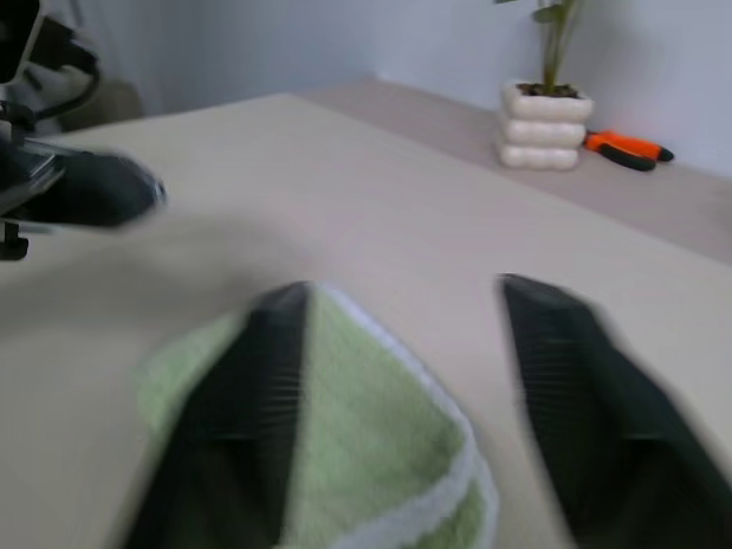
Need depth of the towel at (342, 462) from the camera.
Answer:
8.4 inches, roughly.
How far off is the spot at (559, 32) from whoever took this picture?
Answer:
The camera is 20.0 inches from the spot at (559, 32).
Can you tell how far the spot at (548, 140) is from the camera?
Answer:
Around 20.1 inches.
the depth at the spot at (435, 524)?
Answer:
Depth: 7.4 inches.
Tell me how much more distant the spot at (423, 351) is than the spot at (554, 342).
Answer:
That's about 7.8 inches.
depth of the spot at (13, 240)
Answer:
7.3 inches or so.
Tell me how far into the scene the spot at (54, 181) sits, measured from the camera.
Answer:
The camera is 5.9 inches from the spot at (54, 181).
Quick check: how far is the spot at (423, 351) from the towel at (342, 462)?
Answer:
That's roughly 3.4 inches.
